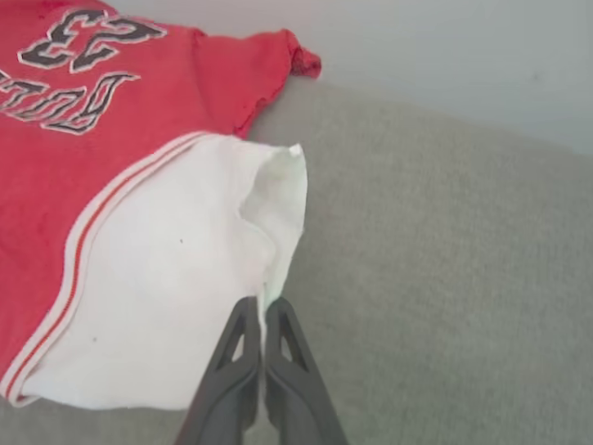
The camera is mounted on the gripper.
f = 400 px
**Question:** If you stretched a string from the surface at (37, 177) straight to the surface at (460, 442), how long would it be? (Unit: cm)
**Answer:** Roughly 25.5 cm in a straight line.

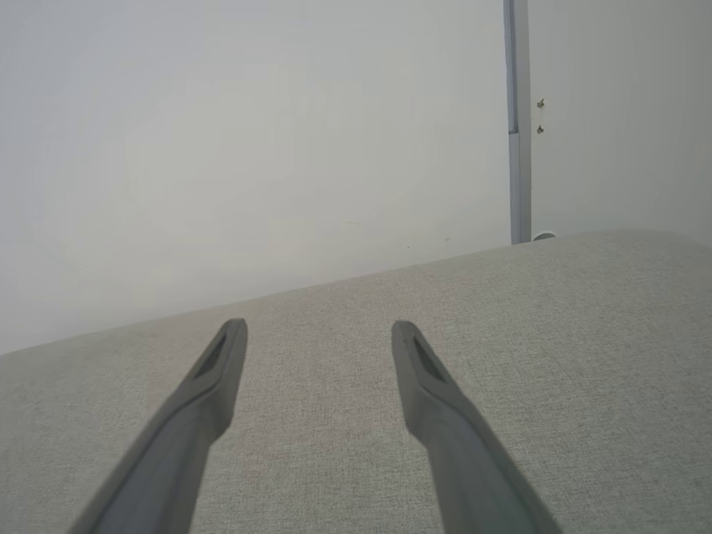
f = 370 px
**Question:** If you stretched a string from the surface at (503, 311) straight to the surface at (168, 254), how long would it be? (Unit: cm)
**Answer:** Roughly 52.9 cm in a straight line.

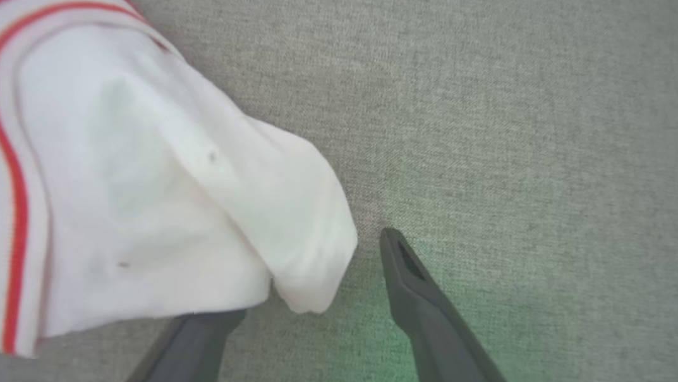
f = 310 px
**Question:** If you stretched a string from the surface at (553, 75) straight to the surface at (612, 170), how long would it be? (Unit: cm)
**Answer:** Roughly 4.5 cm in a straight line.

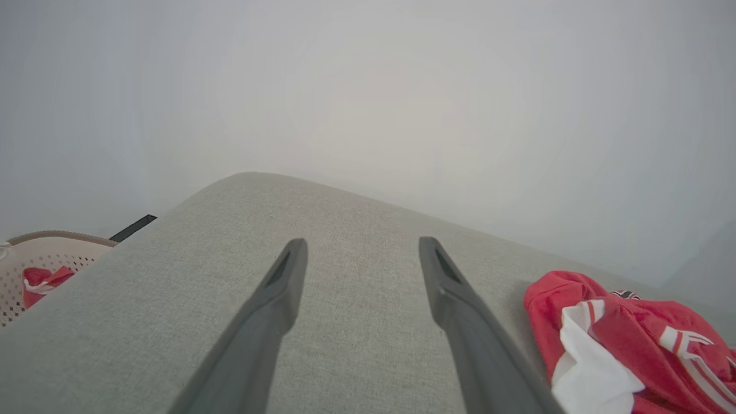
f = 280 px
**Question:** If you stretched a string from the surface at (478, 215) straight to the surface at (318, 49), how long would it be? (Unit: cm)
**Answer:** Roughly 46.9 cm in a straight line.

